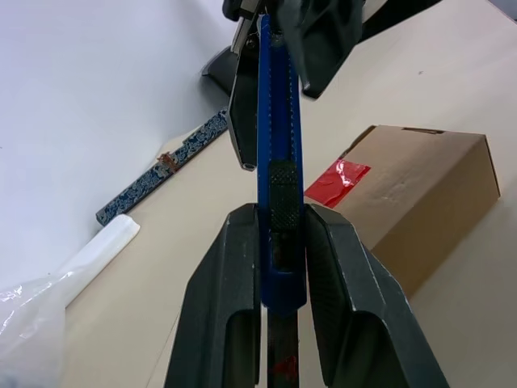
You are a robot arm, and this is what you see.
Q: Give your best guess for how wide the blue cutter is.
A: ~1.4 centimetres.
